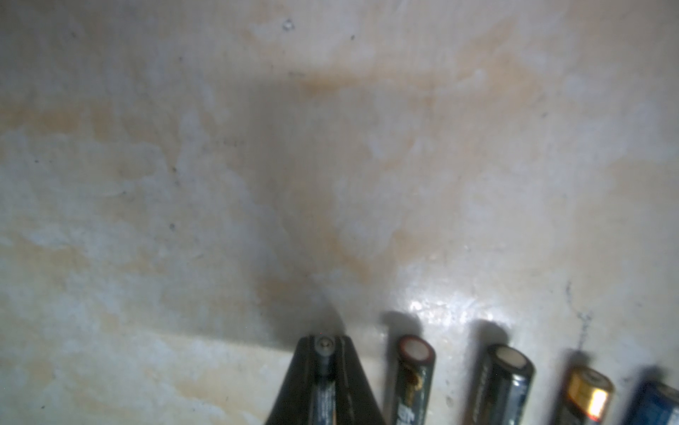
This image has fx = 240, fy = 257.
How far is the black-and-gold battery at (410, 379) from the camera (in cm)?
8.2
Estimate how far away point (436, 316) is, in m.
0.090
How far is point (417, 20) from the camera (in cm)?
6.9
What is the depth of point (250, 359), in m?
0.101
